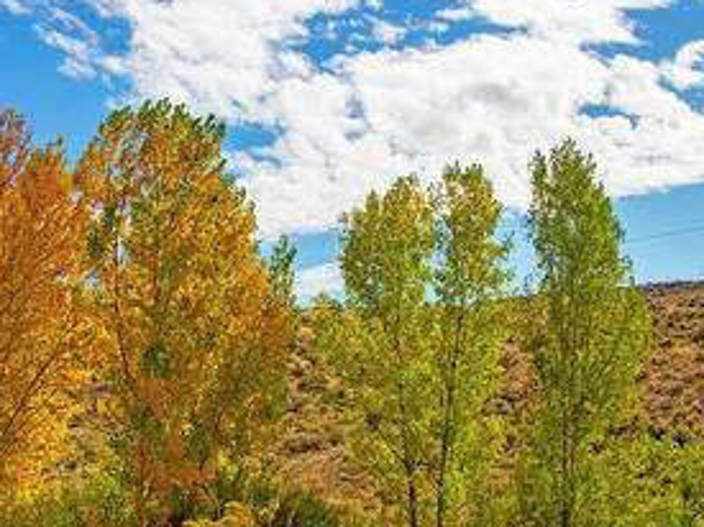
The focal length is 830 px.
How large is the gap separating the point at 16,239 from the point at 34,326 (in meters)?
2.04

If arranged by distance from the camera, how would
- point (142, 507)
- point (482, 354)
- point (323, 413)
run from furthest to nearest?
point (323, 413) > point (482, 354) > point (142, 507)

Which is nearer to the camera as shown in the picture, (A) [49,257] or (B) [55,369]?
(A) [49,257]

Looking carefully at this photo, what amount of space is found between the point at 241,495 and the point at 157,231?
6140 mm

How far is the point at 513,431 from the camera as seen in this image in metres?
18.9

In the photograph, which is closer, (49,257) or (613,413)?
(49,257)

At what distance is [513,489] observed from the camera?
64.3 feet

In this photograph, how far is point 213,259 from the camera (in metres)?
14.7

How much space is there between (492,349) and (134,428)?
7.47 metres

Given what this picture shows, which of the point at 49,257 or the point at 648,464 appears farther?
the point at 648,464

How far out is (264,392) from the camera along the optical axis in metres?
16.3

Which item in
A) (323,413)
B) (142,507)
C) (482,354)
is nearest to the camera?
(142,507)

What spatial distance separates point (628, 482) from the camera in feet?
59.8

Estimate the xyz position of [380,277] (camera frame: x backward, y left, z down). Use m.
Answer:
(-17.90, -0.55, 0.30)

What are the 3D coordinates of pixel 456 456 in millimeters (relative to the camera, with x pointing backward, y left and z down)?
(-17340, -2056, 3902)

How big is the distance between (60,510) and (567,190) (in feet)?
42.4

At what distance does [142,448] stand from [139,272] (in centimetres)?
307

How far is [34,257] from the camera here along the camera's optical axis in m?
15.1

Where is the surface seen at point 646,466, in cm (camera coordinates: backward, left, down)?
(-1875, -616, 431)

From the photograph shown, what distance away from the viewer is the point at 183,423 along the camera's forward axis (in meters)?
14.9

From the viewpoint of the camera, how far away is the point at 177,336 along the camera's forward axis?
563 inches

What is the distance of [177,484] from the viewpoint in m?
14.6

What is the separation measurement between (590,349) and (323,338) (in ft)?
18.6
